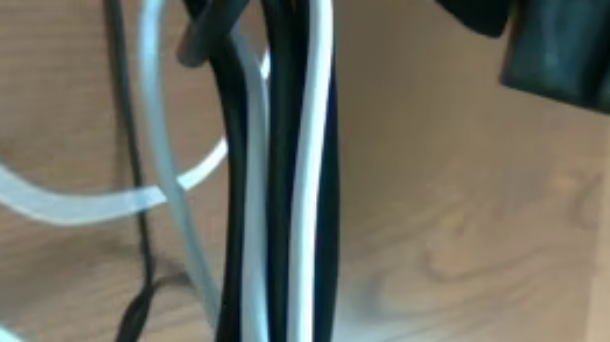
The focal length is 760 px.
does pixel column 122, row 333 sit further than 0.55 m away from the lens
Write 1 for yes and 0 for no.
0
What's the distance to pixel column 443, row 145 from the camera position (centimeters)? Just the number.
57.1
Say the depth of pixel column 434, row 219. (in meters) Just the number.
0.576
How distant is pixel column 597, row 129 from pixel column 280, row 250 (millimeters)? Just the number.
815
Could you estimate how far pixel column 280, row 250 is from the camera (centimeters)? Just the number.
8.6
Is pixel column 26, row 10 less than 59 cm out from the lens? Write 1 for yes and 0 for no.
1
